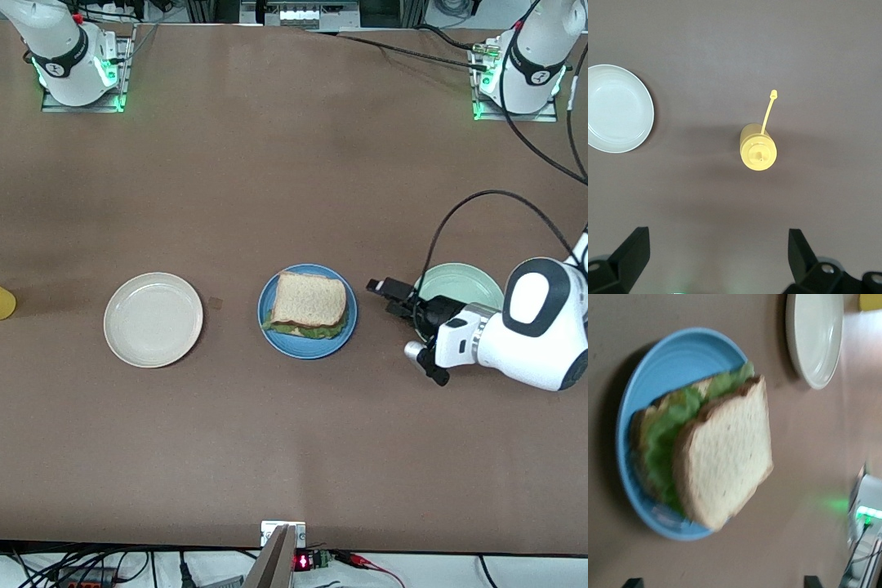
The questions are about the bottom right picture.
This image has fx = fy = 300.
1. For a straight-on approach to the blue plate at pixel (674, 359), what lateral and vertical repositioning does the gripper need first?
5 cm to the left, 16 cm up
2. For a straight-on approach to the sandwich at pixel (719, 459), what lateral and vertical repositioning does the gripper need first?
1 cm to the left, 7 cm up
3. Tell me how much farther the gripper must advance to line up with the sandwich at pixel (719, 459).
Roughly 10 cm
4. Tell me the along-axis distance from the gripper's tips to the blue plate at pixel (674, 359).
Roughly 12 cm
